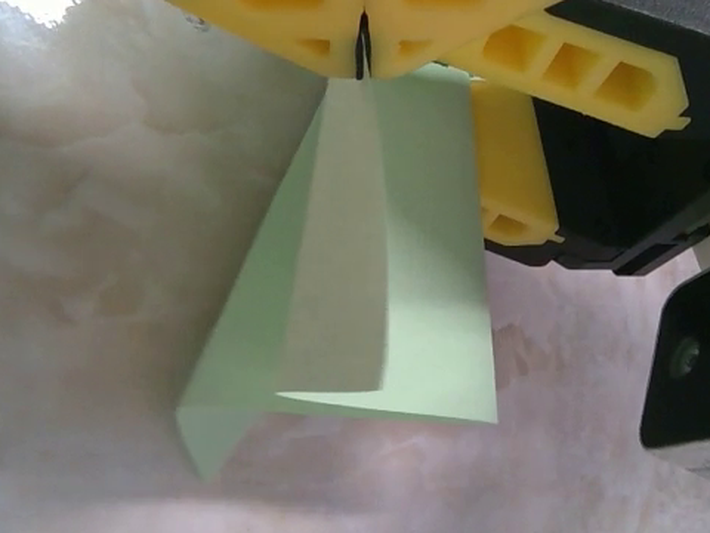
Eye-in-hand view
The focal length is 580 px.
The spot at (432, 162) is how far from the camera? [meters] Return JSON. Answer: {"answer_m": 0.153}
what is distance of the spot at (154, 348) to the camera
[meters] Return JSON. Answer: {"answer_m": 0.121}
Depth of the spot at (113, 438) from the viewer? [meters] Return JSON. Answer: {"answer_m": 0.113}
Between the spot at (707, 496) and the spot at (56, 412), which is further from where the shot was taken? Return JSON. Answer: {"answer": "spot at (707, 496)"}
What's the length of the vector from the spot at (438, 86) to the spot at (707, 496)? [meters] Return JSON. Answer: {"answer_m": 0.445}
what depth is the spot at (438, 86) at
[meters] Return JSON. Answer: {"answer_m": 0.161}
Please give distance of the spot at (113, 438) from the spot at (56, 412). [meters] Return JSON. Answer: {"answer_m": 0.012}
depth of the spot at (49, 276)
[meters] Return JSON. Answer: {"answer_m": 0.107}
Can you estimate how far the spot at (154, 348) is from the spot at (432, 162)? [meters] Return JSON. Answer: {"answer_m": 0.083}
